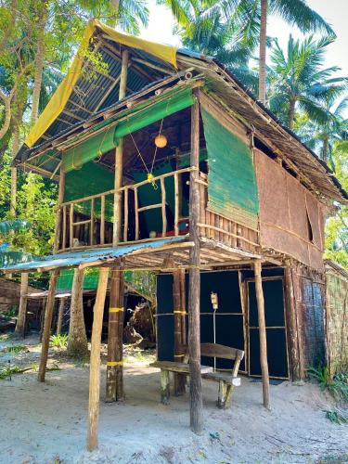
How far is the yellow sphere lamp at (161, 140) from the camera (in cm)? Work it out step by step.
Edges: (161, 133), (161, 148)
Physical size ≈ 28.2 cm
Apparent size = 148 - 133 = 15 px
Focal length ≈ 380 px
Depth = focal length * physical size / apparent size = 380 * 28.2 / 15 = 714.4 cm
